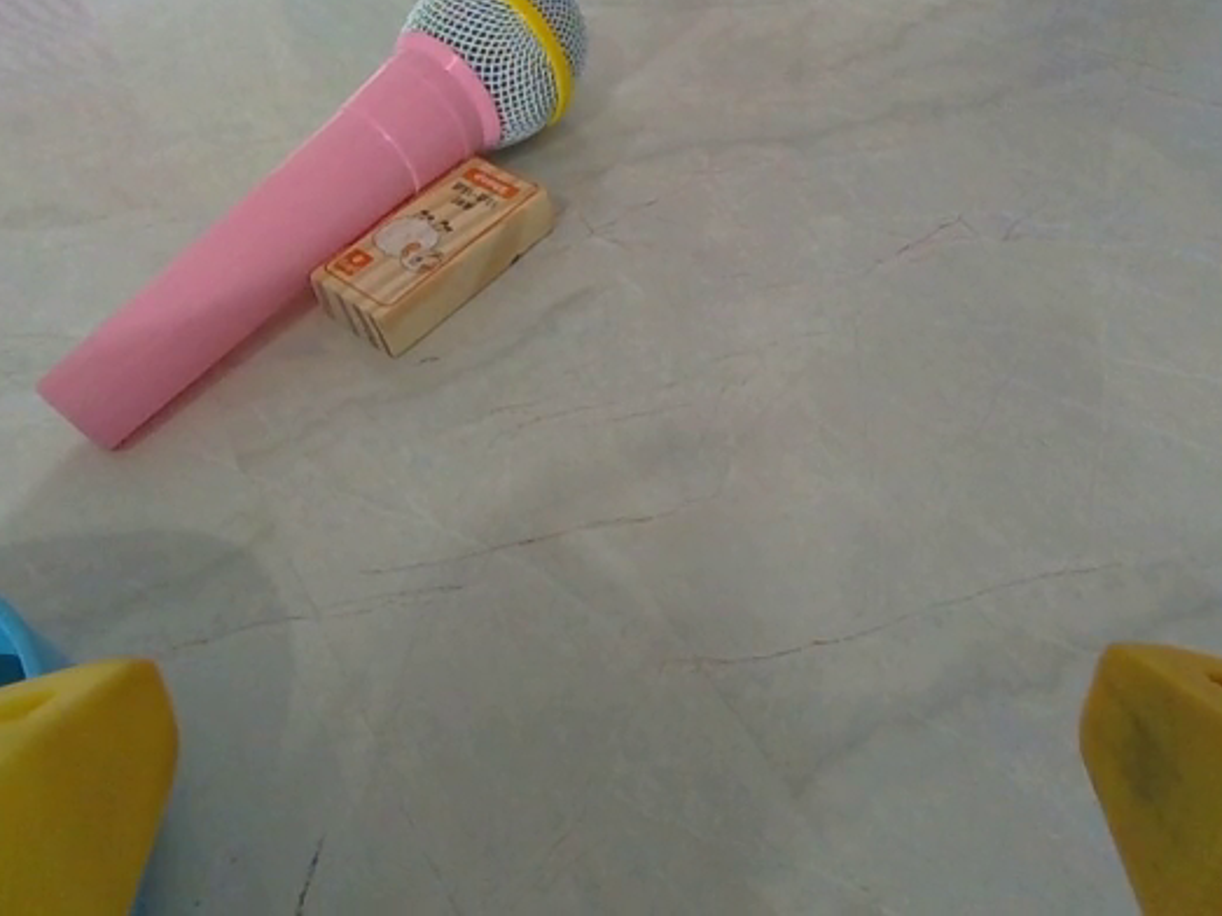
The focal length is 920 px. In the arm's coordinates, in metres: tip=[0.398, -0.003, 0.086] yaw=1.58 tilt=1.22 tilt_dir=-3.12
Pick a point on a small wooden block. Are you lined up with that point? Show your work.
Small wooden block: pixel (431, 253)
Where the gripper would land, going straight down: (642, 897)
Offset right in the image ≈ -0.049 m
Offset up in the image ≈ 0.142 m
Image right, in the arm's axes = (cos(yaw), sin(yaw)) = (cos(1.58), sin(1.58)) = (-0.009, 1.000)
Image up, in the arm's axes = (-sin(yaw), cos(yaw)) = (-1.000, -0.009)
Move = offset right × image right + offset up × image up = -0.049 × (-0.009, 1.000) + 0.142 × (-1.000, -0.009) = (-0.142, -0.050) m
Goal = tip + move = (0.398, -0.003) + (-0.142, -0.050) = (0.256, -0.053) m
Length of the move = √((-0.142)² + (-0.050)²) = 0.151 m
Lined up (within 0.02 m)? 0.151 ≥ 0.02, so no
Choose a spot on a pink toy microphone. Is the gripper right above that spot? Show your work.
Pink toy microphone: pixel (307, 241)
Where the gripper would land, going straight down: (642, 897)
Offset right in the image ≈ -0.080 m
Offset up in the image ≈ 0.142 m
Image right, in the arm's axes = (cos(yaw), sin(yaw)) = (cos(1.58), sin(1.58)) = (-0.009, 1.000)
Image up, in the arm's axes = (-sin(yaw), cos(yaw)) = (-1.000, -0.009)
Move = offset right × image right + offset up × image up = -0.080 × (-0.009, 1.000) + 0.142 × (-1.000, -0.009) = (-0.141, -0.081) m
Goal = tip + move = (0.398, -0.003) + (-0.141, -0.081) = (0.257, -0.084) m
Length of the move = √((-0.141)² + (-0.081)²) = 0.163 m
Lined up (within 0.02 m)? 0.163 ≥ 0.02, so no
